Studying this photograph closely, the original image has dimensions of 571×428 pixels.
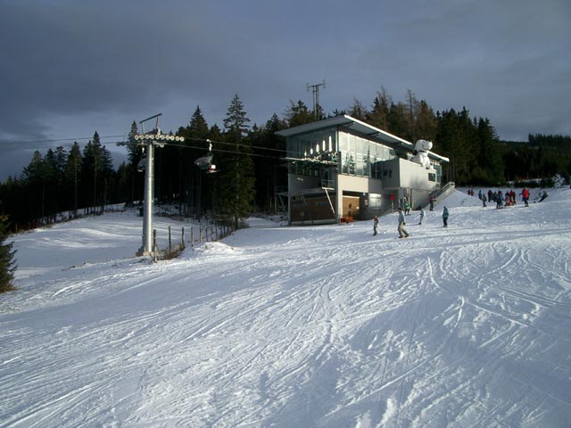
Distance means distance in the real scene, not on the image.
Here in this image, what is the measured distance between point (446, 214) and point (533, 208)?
8.19 m

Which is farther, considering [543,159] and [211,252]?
[543,159]

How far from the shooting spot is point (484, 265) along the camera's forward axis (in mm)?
10367

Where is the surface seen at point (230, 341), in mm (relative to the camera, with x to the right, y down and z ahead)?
(-952, 2205, 6039)

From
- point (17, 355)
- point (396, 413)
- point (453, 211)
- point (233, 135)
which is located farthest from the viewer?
point (233, 135)

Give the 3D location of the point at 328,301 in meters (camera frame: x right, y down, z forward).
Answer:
(0.99, 2.01, 7.97)

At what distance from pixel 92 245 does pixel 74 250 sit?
1.69 metres

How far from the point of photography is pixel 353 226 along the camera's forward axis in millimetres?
25328

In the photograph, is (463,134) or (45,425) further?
(463,134)

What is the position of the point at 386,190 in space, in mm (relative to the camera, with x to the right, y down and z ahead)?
(10980, -2564, 37750)

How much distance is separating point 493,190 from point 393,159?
64.4 ft

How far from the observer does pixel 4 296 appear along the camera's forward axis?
1252cm

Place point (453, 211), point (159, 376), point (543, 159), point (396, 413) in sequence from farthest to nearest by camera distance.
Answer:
point (543, 159), point (453, 211), point (159, 376), point (396, 413)

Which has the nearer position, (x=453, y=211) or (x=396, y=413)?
(x=396, y=413)

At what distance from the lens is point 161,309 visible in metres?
8.45

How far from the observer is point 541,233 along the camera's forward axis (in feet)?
51.9

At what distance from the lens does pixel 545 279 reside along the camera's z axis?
27.0 feet

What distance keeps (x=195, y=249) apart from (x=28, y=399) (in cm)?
1353

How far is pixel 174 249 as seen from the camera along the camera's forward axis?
20.6 m

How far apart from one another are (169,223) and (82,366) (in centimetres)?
4013

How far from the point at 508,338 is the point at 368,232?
1628cm

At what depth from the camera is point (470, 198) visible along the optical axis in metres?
39.1

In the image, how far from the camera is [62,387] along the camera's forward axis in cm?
466
